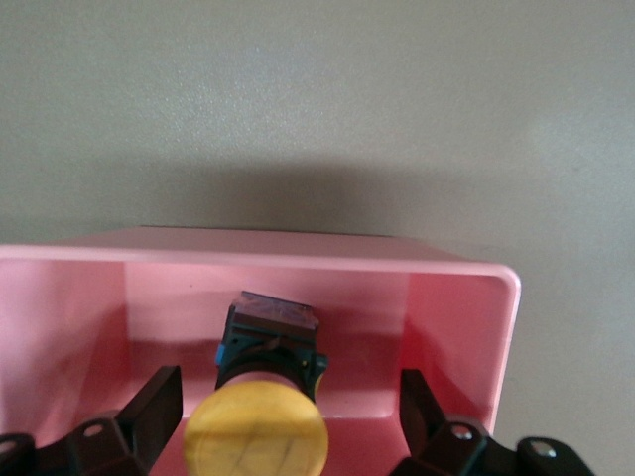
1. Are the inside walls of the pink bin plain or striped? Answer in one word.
Plain
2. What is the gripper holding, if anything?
Nothing, its fingers are open
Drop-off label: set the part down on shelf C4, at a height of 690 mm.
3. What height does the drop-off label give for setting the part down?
The label gives a height of 690 mm.
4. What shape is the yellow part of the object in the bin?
Round, like a disc
5. Check whether the distance from the camera to the pink bin seen at (465, 306) is below 30 cm. Return a boolean.
true
